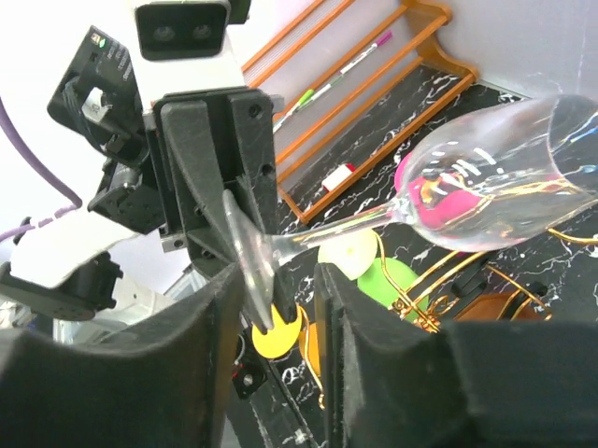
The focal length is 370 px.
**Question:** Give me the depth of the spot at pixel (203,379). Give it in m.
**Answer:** 0.083m

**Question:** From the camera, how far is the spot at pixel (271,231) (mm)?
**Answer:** 192mm

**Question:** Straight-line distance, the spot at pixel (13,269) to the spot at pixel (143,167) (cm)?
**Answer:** 24.5cm

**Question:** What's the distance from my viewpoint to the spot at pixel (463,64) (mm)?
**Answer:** 783mm

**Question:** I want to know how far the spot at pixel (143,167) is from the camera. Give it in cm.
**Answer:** 28.9cm

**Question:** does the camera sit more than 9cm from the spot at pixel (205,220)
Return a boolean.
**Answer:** True

